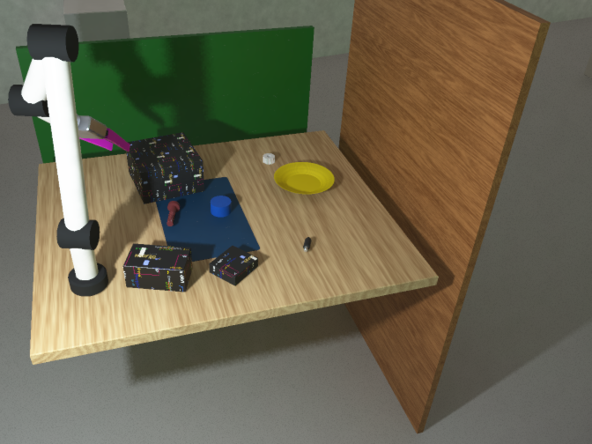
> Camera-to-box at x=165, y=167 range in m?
About 1.46 m.
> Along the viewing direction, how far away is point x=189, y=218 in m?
About 1.45 m.
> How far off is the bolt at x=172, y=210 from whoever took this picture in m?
About 1.43 m.
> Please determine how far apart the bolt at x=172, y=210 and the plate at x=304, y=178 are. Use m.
About 0.39 m.
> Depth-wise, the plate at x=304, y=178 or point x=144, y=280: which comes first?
Point x=144, y=280.
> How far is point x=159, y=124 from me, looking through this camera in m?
About 1.87 m.
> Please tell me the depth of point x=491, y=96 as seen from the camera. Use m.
About 1.15 m.
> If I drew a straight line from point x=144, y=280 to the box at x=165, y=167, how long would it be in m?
About 0.35 m.
